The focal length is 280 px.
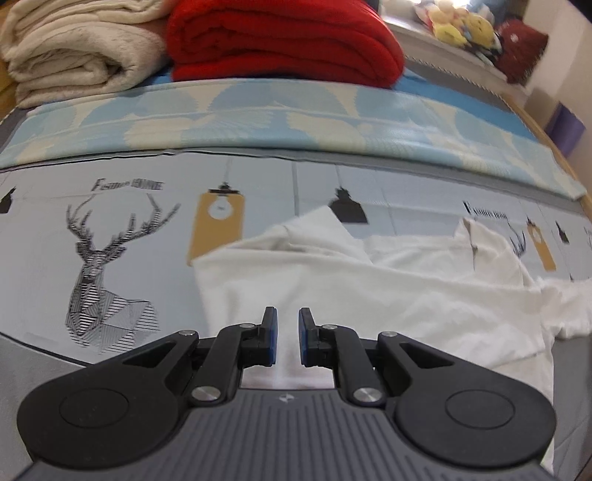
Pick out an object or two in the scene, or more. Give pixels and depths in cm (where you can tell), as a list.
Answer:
- red blanket (281, 40): 48.8 cm
- bed (44, 259)
- cream blanket (77, 48)
- folded blue-and-cream quilt (289, 122): 46.2 cm
- white shirt (370, 292): 30.7 cm

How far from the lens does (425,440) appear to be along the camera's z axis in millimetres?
41

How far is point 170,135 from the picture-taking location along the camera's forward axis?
41.1 cm

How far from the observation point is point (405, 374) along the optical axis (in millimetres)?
69

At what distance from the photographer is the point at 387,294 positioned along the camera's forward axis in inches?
12.13

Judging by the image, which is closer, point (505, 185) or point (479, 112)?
point (505, 185)

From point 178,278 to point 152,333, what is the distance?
69mm

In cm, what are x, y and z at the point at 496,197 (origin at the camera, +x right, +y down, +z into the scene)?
(43.8, -10.4, 45.4)

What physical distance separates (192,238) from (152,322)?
0.112 m

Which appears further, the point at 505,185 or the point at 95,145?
the point at 505,185

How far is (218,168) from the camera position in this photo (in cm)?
39.0

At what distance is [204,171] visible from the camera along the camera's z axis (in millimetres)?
382

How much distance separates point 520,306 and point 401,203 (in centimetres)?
26.4

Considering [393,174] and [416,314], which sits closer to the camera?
[416,314]

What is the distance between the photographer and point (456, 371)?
0.063 metres

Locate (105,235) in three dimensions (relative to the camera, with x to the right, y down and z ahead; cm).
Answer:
(-24.2, -1.5, 30.4)

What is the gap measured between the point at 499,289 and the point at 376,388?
402 millimetres

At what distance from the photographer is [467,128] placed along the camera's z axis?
0.590 m
